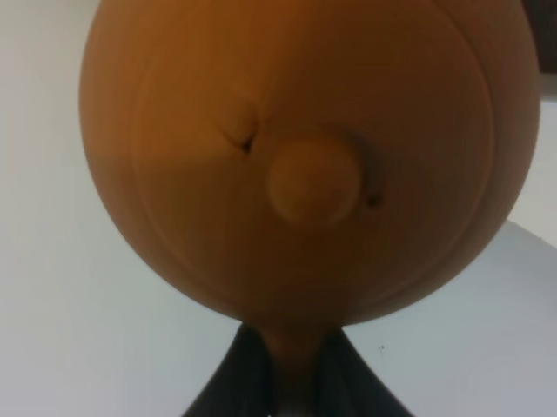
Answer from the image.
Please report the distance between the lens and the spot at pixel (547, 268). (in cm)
31.5 centimetres
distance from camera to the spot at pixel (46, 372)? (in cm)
38.0 centimetres
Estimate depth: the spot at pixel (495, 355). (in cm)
33.3 centimetres
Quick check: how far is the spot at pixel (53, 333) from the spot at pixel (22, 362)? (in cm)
3.4 centimetres
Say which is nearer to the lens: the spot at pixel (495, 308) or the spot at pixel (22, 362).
the spot at pixel (495, 308)
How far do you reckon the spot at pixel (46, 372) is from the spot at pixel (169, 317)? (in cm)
9.9 centimetres
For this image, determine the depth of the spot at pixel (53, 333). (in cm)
37.2 centimetres
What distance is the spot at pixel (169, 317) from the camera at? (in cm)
36.6 centimetres
